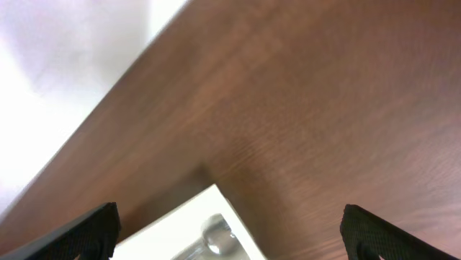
The camera is separated from the surface at <376, 227> by 7.3 centimetres.
The distance between the lens and the spoon bowl near <217, 232> is 37.6 centimetres.
Of the surface at <418, 65> and the surface at <127, 19>, the one in front from the camera's view is the surface at <418, 65>.
The surface at <356, 16> sits 27.0 centimetres from the camera.
The distance of the spoon bowl near <217, 232> from the surface at <127, 19> is about 34.2 centimetres.
The camera is separated from the surface at <252, 158> by 34.0 centimetres.
The camera sees the surface at <13, 48> at a depth of 26.4 centimetres.
In this image, the depth of the surface at <257, 55> is roughly 32.0 centimetres.
